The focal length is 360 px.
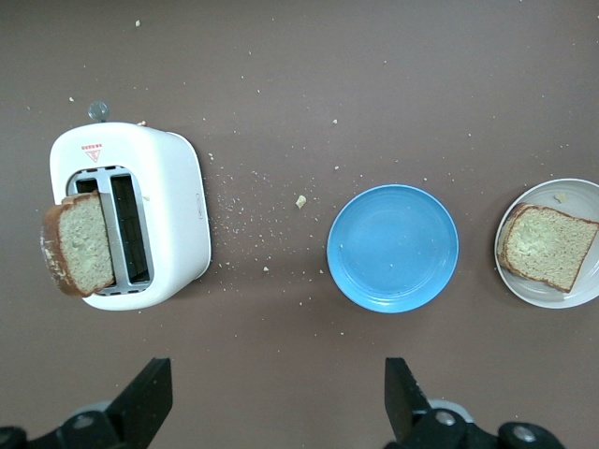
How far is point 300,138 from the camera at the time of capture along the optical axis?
553 mm

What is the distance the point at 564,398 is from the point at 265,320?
0.509 metres

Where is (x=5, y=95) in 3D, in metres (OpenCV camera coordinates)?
(-0.463, -0.207, 0.561)

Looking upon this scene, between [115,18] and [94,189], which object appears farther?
[115,18]

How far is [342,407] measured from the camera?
60.9cm

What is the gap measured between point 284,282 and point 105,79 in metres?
0.418

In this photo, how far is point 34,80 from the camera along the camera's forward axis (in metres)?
0.555

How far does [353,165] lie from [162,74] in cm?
32.1

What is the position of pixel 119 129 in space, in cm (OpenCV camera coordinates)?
(-20.5, -11.1, 40.2)

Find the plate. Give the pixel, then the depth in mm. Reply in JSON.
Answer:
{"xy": [582, 292], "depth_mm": 555}

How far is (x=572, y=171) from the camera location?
54.5 cm

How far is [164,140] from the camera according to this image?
45.2cm

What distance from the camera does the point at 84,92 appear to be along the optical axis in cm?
55.5

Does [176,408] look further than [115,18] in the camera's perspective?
Yes

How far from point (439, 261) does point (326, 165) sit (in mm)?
229

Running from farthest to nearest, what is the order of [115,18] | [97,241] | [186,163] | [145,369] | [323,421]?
[323,421] > [115,18] > [186,163] > [97,241] > [145,369]

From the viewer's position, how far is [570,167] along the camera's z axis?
544 millimetres

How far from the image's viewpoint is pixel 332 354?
59.7 cm
